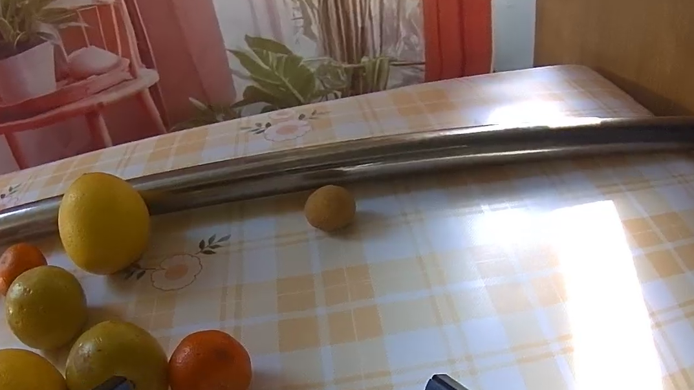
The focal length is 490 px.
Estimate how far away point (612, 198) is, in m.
0.25
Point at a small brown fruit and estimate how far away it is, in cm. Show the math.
Location: (332, 204)
Edges: (307, 219), (352, 197)
Size in the image = sqrt((352 - 307)^2 + (219 - 197)^2) = 50 px
Real size: about 2.8 cm
Distance = focal length * real size / size in the image = 490 * 2.8 / 50 = 27.4 cm
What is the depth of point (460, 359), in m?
0.20
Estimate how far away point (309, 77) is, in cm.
65.6
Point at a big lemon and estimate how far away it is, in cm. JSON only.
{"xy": [116, 347], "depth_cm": 18.8}
